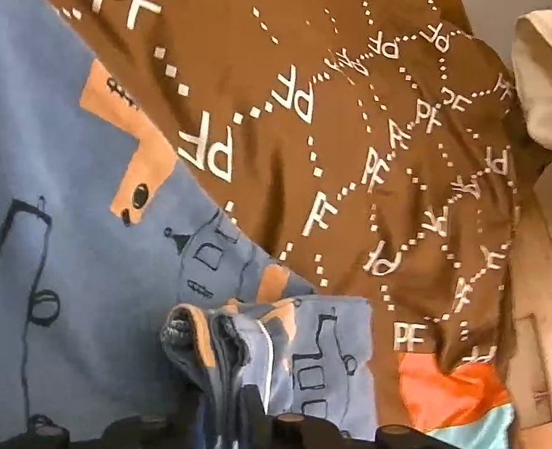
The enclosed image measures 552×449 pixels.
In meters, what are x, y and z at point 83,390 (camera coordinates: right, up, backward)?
(-0.058, -0.050, -0.131)

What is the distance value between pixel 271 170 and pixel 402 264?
0.16 m

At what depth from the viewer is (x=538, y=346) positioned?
560 millimetres

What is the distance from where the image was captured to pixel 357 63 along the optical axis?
1.237 feet

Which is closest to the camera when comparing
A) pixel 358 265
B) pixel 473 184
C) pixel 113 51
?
pixel 113 51

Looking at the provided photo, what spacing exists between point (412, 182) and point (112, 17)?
27.6 centimetres

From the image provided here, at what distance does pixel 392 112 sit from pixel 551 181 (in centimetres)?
38.7

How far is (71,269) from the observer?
0.438ft

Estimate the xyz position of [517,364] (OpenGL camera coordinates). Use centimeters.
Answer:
(33.0, -17.7, -57.1)

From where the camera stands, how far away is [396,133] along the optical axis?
373 millimetres

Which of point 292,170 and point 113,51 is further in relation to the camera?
point 292,170

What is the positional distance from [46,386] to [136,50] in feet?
0.43

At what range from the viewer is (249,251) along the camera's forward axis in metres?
0.21

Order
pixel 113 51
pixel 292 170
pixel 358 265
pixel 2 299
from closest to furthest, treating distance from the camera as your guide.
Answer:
pixel 2 299 → pixel 113 51 → pixel 292 170 → pixel 358 265

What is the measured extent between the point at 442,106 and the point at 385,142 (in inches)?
5.16

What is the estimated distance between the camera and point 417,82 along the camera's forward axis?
42.1cm

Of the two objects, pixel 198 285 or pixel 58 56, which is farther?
pixel 198 285

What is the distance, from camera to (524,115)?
1.464 ft

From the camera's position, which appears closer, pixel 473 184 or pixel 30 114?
pixel 30 114

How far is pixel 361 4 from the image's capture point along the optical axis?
406 mm

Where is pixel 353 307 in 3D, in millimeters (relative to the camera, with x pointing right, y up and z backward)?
(40, -42, -242)

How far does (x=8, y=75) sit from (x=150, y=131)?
0.05m

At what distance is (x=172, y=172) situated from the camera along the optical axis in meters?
0.17
